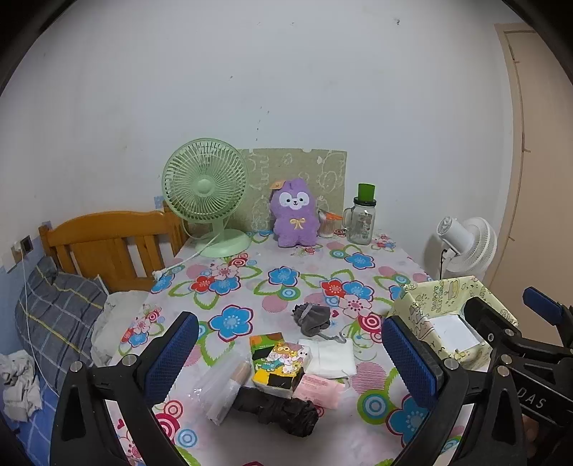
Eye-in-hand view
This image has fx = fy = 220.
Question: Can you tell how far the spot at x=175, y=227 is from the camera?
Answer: 687 millimeters

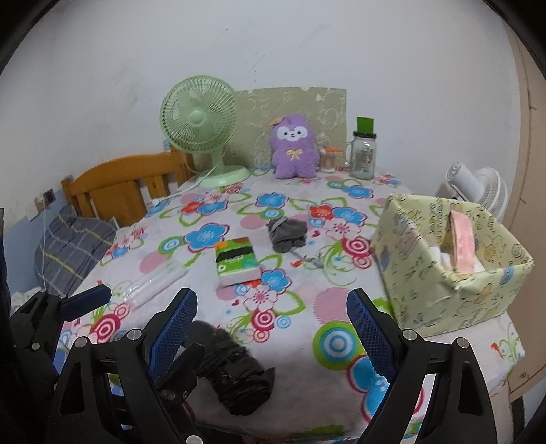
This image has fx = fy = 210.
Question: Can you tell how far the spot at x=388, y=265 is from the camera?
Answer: 227 millimeters

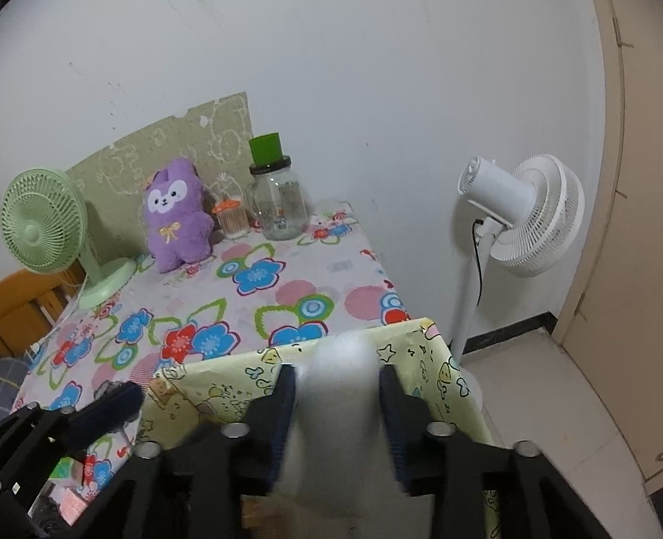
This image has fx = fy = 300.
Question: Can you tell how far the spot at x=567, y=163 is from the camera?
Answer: 649 millimeters

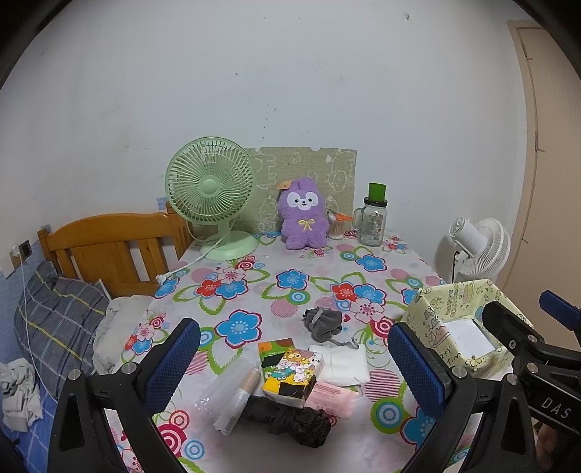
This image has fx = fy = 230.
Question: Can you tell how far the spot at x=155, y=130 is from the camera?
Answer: 600 millimeters

